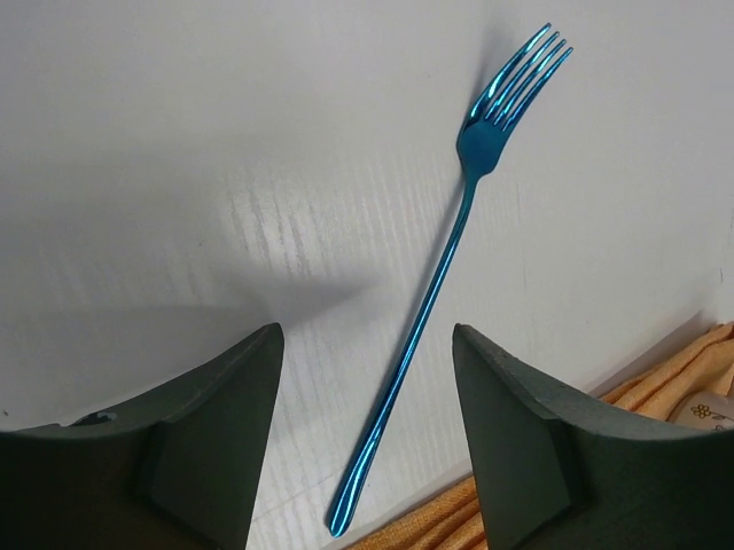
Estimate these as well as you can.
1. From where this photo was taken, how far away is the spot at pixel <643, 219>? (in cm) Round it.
Roughly 26 cm from the viewpoint.
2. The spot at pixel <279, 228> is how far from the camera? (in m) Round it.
Close to 0.15 m.
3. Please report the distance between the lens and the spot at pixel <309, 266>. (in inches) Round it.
I'd estimate 6 in.
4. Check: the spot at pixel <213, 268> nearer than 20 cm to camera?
yes
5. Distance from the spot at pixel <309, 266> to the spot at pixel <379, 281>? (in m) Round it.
Roughly 0.03 m in a straight line.
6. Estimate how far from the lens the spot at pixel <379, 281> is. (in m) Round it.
Estimated at 0.17 m.
